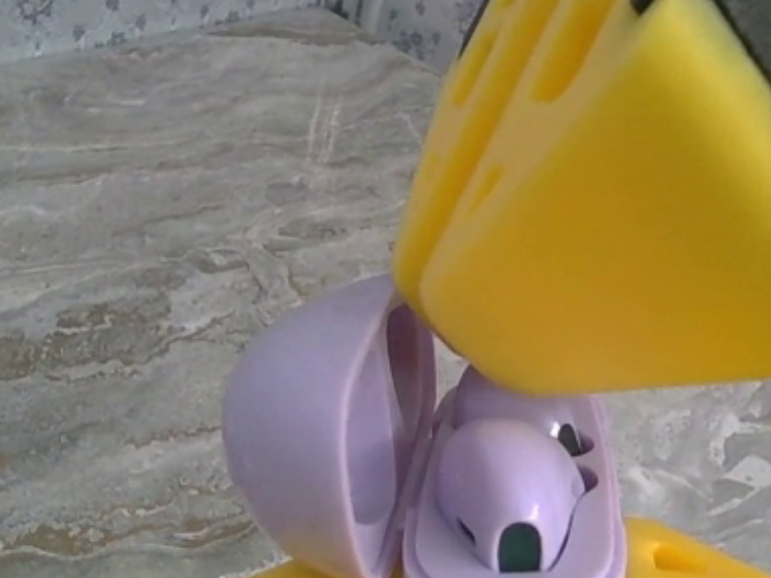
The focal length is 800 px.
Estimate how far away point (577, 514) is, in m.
0.074
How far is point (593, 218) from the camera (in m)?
0.060
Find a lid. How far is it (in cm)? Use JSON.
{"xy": [327, 418], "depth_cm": 6.4}
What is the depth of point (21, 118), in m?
0.463
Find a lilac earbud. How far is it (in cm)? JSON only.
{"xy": [512, 487], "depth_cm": 6.6}
